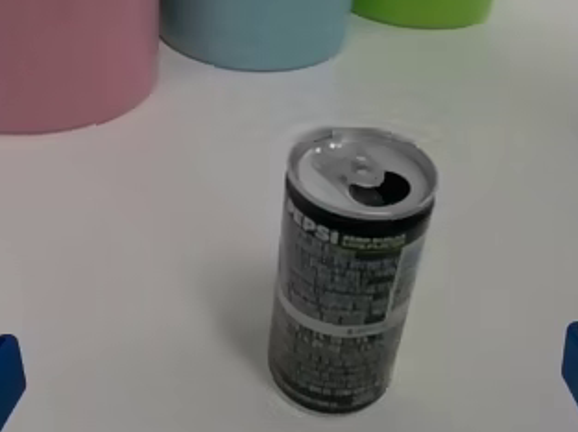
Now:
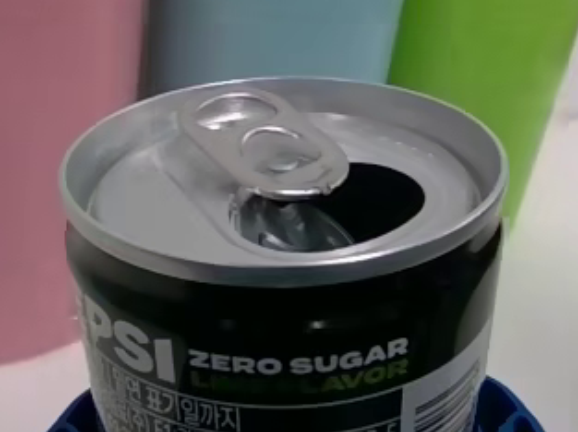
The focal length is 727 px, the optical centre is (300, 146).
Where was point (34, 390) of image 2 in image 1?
[100, 147]
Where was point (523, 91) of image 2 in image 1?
out of view
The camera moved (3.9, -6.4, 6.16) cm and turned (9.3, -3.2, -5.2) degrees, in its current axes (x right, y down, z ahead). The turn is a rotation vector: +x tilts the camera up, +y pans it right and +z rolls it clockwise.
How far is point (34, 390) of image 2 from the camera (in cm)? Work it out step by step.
In image 1: (100, 147)
Lens distortion: small
Without the rotation = (100, 147) rotated by (-9.3, 3.2, 5.2) degrees = (136, 249)
Shift in y = 249 - 390 = -141 px
Pixels from centre = 249 - 146 = 103 px
Depth = (focal length * move down - pixels from centre * move ahead) / shift = (727 * (-6.4) - 103 * 6.16) / (-141) = (-4652.8 - 634.48) / (-141) = -5287.28 / (-141) = 37.5 cm
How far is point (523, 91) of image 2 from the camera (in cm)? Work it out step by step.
In image 1: out of view, so can't triangulate
Estimated depth: about 50.1 cm
